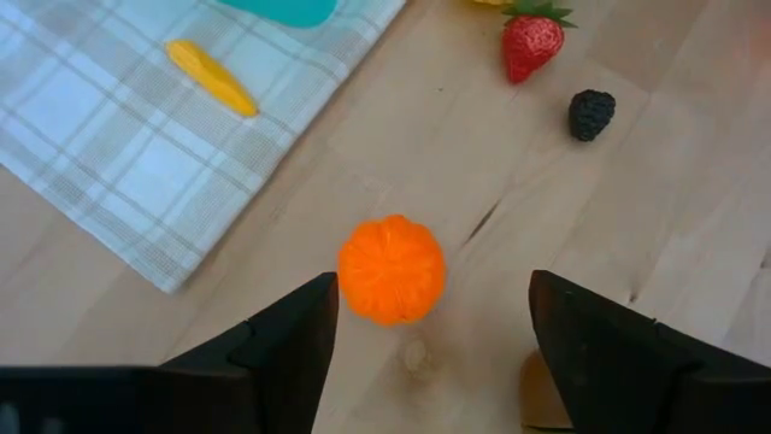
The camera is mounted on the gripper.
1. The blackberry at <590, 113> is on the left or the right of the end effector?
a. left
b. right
b
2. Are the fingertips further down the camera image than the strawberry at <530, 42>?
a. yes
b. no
a
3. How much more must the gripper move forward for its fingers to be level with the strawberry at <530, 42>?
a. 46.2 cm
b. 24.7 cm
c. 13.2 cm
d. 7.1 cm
c
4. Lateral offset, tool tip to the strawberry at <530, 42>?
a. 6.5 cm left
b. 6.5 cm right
b
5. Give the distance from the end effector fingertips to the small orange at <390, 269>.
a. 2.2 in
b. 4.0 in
a
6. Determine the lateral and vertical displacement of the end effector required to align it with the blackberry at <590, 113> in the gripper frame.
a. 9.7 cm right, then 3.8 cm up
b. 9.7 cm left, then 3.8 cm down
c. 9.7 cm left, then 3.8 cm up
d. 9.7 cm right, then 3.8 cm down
a
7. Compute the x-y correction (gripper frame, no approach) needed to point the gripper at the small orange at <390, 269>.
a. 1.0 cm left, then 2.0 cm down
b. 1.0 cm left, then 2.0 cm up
a
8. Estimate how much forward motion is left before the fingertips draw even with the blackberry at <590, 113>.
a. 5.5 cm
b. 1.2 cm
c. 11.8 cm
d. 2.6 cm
c
